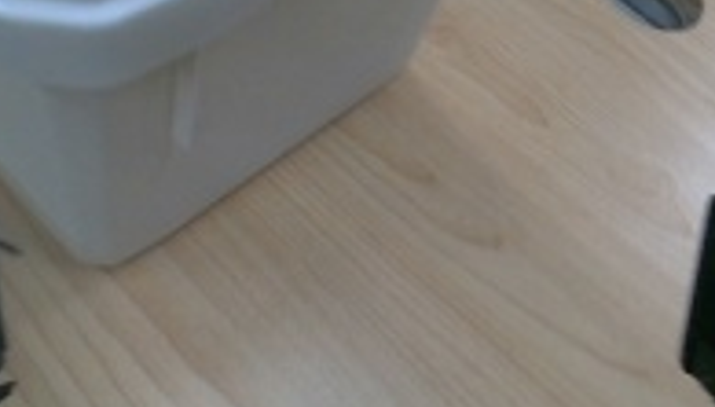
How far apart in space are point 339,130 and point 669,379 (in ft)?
0.468

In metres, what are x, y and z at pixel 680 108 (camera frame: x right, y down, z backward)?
(0.133, -0.040, -0.345)

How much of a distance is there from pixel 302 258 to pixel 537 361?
0.278 ft

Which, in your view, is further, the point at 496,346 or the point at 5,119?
the point at 496,346

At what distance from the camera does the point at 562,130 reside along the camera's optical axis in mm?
326

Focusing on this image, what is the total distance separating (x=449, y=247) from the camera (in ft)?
0.939

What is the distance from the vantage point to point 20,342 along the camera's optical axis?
0.236 metres

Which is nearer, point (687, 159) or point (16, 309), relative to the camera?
point (16, 309)

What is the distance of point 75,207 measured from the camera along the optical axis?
211 millimetres

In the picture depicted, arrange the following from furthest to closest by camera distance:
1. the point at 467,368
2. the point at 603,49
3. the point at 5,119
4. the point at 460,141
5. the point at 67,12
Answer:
the point at 603,49, the point at 460,141, the point at 467,368, the point at 5,119, the point at 67,12

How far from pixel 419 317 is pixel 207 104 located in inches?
4.31

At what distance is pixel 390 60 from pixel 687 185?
12.8 cm

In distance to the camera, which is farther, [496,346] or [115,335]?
[496,346]

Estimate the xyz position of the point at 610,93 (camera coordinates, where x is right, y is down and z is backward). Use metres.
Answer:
(0.104, -0.046, -0.341)

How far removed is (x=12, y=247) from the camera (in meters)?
0.251

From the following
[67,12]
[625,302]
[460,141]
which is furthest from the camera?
[460,141]

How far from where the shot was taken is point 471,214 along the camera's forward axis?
0.295 m

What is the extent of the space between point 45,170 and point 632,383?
0.654ft

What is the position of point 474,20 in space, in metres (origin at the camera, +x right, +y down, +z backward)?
(0.049, -0.079, -0.346)

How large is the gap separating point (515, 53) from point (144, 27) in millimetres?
225

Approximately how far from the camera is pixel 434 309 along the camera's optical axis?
27.3 cm

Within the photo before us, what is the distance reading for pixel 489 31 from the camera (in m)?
0.345

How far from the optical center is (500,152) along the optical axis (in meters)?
0.313
